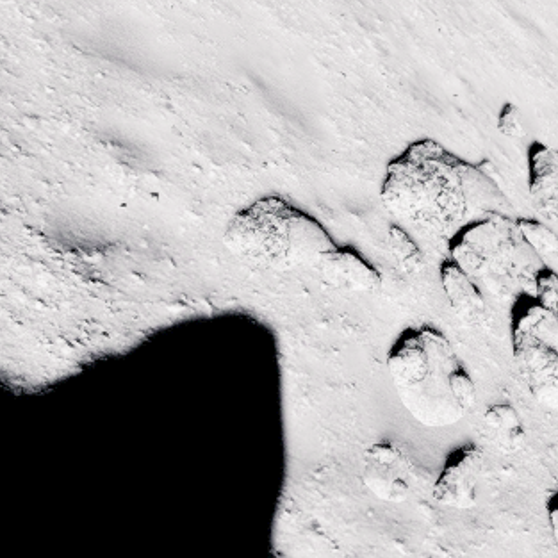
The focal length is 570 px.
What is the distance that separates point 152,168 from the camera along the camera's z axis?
5.50 metres

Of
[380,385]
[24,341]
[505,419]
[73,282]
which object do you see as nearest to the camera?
[24,341]

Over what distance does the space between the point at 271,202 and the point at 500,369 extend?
3045mm

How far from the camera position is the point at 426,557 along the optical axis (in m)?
4.45

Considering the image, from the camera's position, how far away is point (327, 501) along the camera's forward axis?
439 cm

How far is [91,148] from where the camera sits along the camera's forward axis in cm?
534

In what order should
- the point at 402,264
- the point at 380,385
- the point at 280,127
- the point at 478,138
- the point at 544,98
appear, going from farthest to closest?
the point at 544,98 > the point at 478,138 > the point at 280,127 > the point at 402,264 > the point at 380,385

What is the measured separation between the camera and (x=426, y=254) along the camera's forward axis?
6.51m

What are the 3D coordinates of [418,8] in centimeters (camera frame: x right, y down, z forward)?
(230, -425, 961)

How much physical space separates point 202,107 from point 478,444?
14.4ft

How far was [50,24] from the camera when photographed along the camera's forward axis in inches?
235

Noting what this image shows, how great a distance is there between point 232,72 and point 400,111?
2.37 m

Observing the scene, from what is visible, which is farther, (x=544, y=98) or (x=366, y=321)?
(x=544, y=98)

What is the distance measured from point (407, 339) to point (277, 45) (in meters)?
4.04

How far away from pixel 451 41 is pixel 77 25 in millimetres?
5958

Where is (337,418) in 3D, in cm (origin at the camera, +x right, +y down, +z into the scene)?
(53, 123, 485)

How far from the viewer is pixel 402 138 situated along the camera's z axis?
7507 millimetres

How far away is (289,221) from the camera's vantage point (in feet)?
18.6

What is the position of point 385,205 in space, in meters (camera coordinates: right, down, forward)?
(1.26, -0.80, 6.59)

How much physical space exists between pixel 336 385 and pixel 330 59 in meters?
4.61

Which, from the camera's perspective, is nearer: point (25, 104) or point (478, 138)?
point (25, 104)

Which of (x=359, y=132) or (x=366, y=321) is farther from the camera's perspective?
(x=359, y=132)

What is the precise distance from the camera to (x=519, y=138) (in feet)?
29.1
